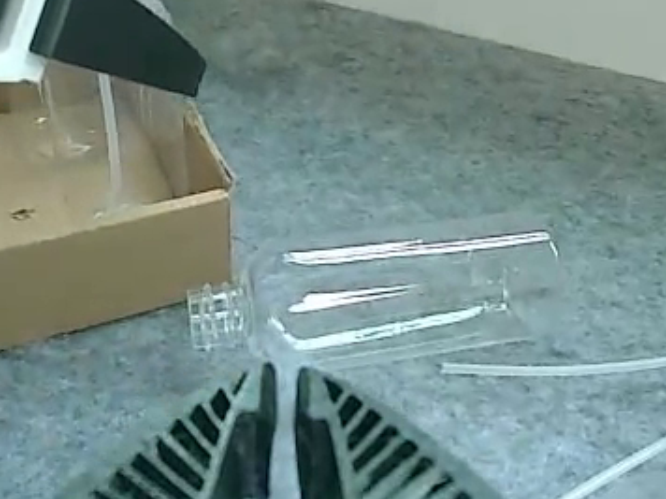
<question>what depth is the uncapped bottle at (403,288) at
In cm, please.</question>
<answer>29.1 centimetres</answer>
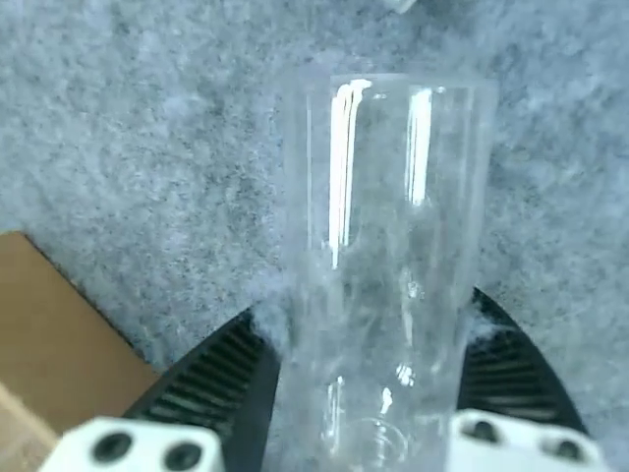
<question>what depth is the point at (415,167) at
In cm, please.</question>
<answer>10.6 centimetres</answer>
